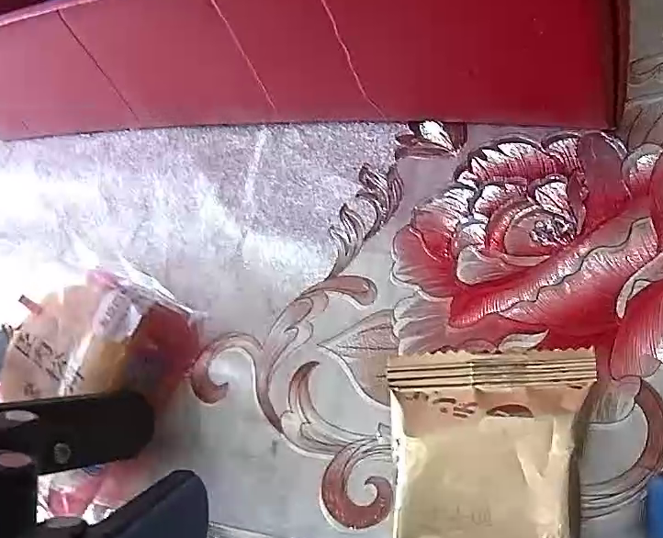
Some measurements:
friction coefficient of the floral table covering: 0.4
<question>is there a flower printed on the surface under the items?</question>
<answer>Yes, there's a big red flower printed on it.</answer>
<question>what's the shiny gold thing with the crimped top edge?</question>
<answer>a sealed wrapper packet</answer>
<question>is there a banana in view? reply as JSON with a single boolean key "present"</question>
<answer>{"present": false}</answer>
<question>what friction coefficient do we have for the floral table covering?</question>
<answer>0.4</answer>
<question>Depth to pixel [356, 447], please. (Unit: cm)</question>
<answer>17</answer>
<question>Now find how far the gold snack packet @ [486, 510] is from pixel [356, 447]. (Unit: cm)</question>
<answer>4</answer>
